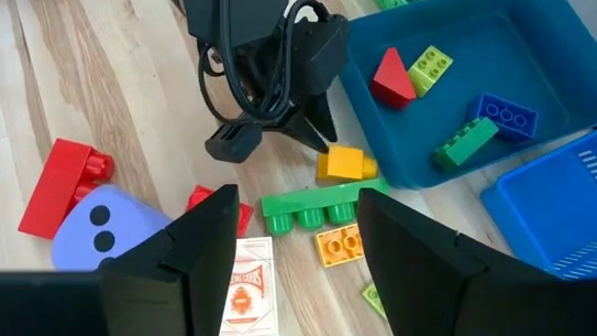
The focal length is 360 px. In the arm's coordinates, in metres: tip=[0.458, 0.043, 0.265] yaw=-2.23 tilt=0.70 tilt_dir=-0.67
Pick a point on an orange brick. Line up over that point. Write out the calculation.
Orange brick: pixel (339, 242)
Going straight down, the gripper lands at: (273, 244)
Error right in the image ~ 0.064 m
Error up in the image ~ 0.002 m
Image right, in the arm's axes = (cos(yaw), sin(yaw)) = (cos(-2.23), sin(-2.23)) = (-0.612, -0.790)
Image up, in the arm's axes = (-sin(yaw), cos(yaw)) = (0.790, -0.612)
Move = error right * image right + error up * image up = 0.064 * (-0.612, -0.790) + 0.002 * (0.790, -0.612) = (-0.038, -0.052) m
Target = tip + move = (0.458, 0.043) + (-0.038, -0.052) = (0.420, -0.009) m
Distance to move = sqrt((-0.038)**2 + (-0.052)**2) = 0.064 m
Already lined up (within 0.02 m)? 0.064 >= 0.02, so no
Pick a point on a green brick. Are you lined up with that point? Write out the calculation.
Green brick: pixel (474, 136)
Going straight down, the gripper lands at: (273, 244)
Error right in the image ~ 0.211 m
Error up in the image ~ 0.108 m
Image right, in the arm's axes = (cos(yaw), sin(yaw)) = (cos(-2.23), sin(-2.23)) = (-0.612, -0.790)
Image up, in the arm's axes = (-sin(yaw), cos(yaw)) = (0.790, -0.612)
Move = error right * image right + error up * image up = 0.211 * (-0.612, -0.790) + 0.108 * (0.790, -0.612) = (-0.044, -0.233) m
Target = tip + move = (0.458, 0.043) + (-0.044, -0.233) = (0.414, -0.190) m
Distance to move = sqrt((-0.044)**2 + (-0.233)**2) = 0.237 m
Lined up (within 0.02 m)? 0.237 >= 0.02, so no
